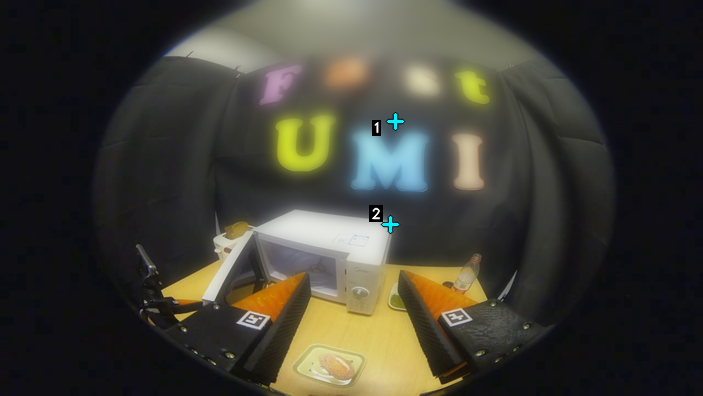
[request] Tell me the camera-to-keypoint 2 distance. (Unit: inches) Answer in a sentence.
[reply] Keypoint 2 sits about 24.2 inches away.
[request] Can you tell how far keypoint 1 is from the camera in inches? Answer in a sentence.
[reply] I'd estimate 26.7 inches.
